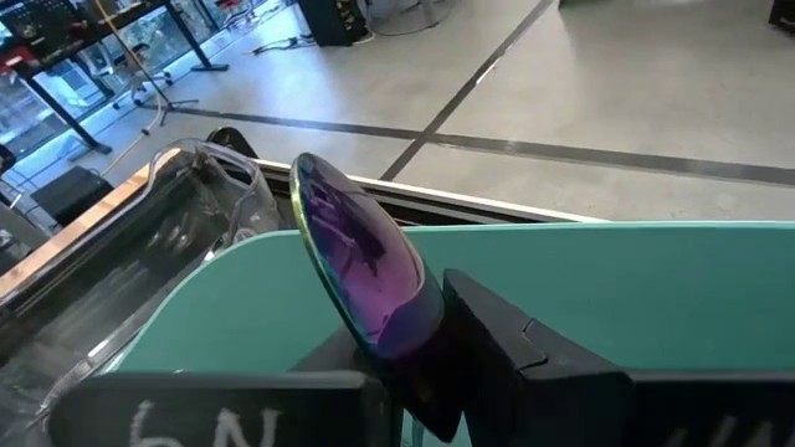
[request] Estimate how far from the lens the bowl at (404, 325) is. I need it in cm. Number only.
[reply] 7.2
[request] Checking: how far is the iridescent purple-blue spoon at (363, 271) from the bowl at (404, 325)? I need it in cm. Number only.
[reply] 1.2
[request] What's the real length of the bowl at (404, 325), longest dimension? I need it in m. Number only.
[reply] 0.044
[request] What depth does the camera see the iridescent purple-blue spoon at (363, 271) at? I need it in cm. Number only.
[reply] 7.2
